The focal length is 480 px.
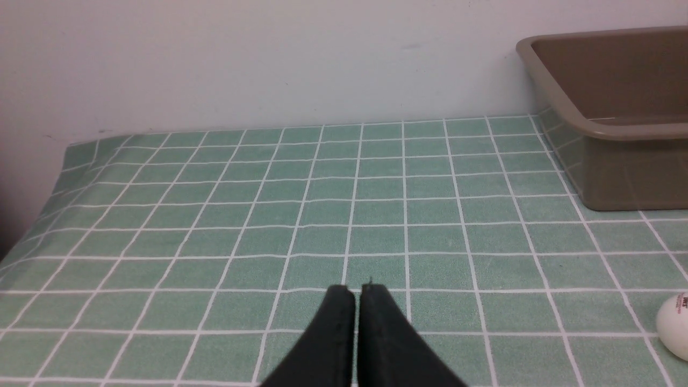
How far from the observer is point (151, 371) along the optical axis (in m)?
0.309

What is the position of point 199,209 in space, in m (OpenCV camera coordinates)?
(-0.138, 0.010, 0.457)

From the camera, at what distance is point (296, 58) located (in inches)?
21.31

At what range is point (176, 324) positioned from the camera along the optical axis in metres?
0.339

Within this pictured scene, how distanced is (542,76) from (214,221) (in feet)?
1.046

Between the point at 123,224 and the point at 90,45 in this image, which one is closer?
the point at 123,224

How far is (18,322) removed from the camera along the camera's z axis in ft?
1.160

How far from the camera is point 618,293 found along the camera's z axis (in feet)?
1.084

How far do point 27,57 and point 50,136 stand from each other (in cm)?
10.4

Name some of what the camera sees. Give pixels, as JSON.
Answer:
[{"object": "logo ball", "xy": [675, 325]}]

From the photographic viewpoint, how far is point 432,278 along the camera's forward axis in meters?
0.355

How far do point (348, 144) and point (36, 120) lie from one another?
0.397 m

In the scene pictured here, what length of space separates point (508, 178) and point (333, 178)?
6.60 inches

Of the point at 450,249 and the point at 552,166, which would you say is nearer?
the point at 450,249

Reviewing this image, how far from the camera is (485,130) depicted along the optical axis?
0.542m

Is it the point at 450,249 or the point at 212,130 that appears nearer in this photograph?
the point at 450,249

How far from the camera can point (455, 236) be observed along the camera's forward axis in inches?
15.48

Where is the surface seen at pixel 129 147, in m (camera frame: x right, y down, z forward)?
(-0.258, -0.062, 0.581)
